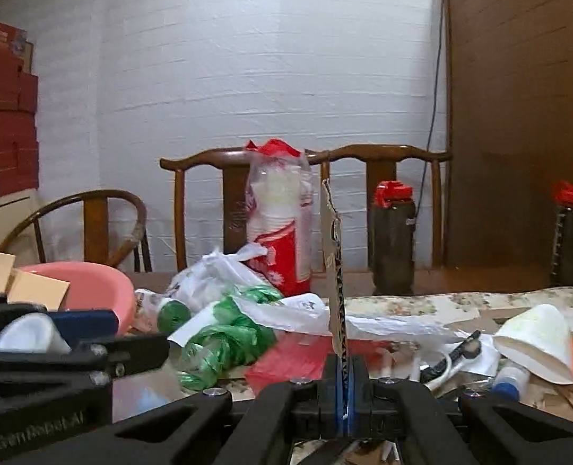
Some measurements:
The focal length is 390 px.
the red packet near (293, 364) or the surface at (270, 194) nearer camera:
The red packet near (293, 364).
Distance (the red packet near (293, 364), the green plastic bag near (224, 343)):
3.3 in.
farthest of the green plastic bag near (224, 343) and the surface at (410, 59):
The surface at (410, 59).
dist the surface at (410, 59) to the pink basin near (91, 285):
57.5 in.
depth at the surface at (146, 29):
56.2 in.
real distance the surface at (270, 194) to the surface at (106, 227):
45.4 in.
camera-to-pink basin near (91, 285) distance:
16.5 in.
